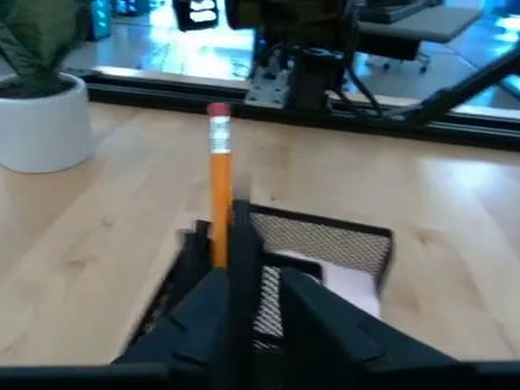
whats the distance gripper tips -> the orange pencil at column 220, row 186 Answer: approximately 1.6 in
